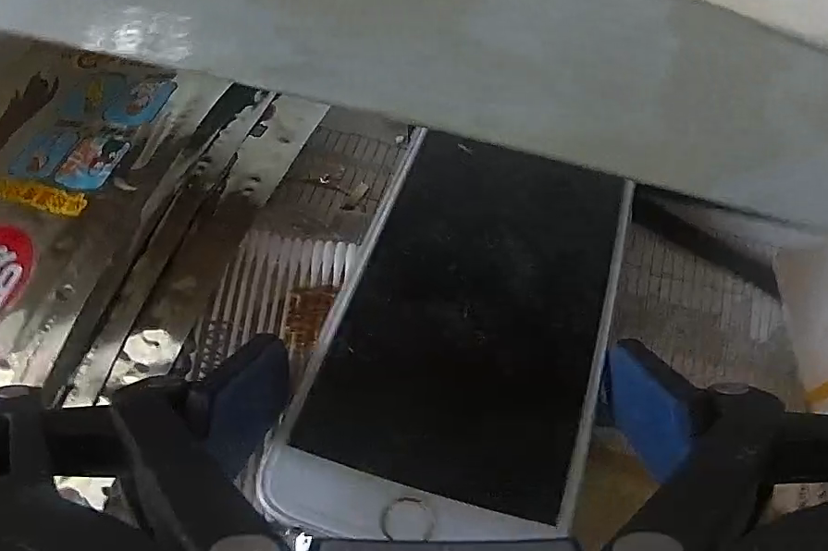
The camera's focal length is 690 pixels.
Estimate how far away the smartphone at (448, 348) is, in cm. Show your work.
Physical size: about 5.4 cm
Edge pixels: (326, 321), (598, 382)
Size in the image = sqrt((598 - 326)^2 + (382 - 321)^2) = 279 px
Distance = focal length * physical size / size in the image = 690 * 5.4 / 279 = 13.4 cm
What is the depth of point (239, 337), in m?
0.133
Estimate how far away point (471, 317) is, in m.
0.133
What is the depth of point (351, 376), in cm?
12.4
